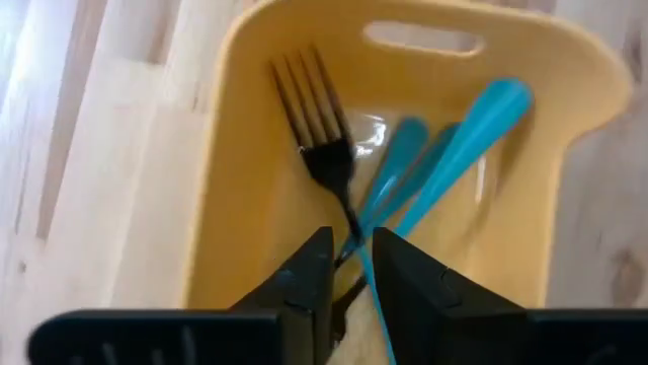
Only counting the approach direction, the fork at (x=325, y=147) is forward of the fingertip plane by 5.8 centimeters.
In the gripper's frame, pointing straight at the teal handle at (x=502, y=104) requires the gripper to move up.
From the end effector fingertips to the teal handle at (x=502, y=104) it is 9.1 centimeters.
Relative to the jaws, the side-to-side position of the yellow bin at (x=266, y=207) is 4.1 centimeters to the left.
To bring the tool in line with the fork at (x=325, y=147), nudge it left.
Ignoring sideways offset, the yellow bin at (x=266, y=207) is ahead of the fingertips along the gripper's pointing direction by 5.8 centimeters.
